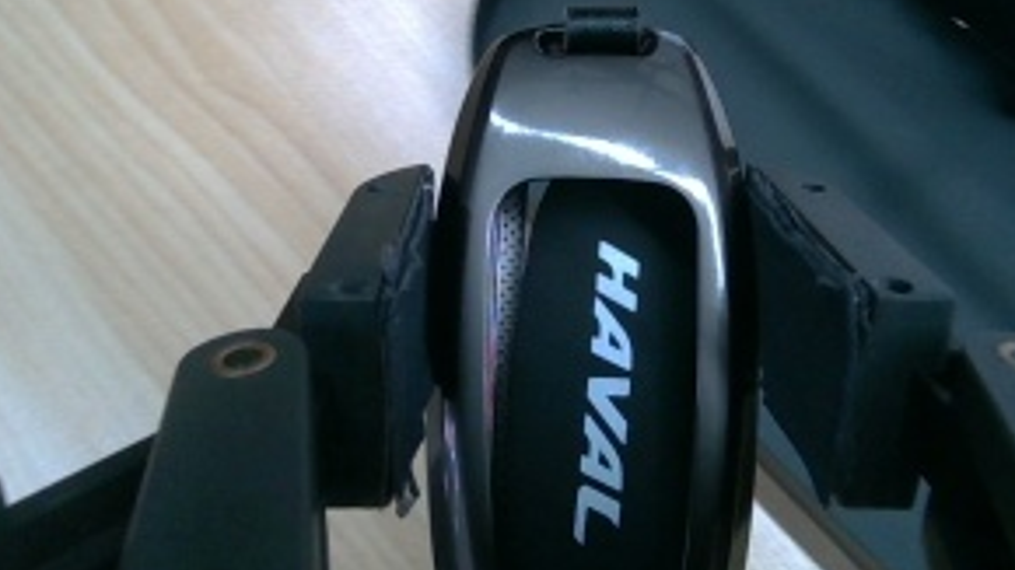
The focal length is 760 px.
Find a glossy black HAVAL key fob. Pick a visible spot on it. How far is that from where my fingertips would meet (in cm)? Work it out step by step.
Where the fingertips would meet: pixel (583, 225), depth ≈ 11.2 cm
Glossy black HAVAL key fob: pixel (593, 330), depth ≈ 8.4 cm
Forward = object depth - fingertip depth = 8.4 - 11.2 = -2.8 cm
Right of the fingertips ≈ -0.1 cm
Down from the fingertips ≈ 1.0 cm
Distance = √(forward² + right² + down²) = √((-2.8)² + (-0.1)² + 1.0²) = 3.0 cm
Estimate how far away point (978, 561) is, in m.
0.06
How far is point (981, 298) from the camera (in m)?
0.23
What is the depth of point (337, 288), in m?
0.07
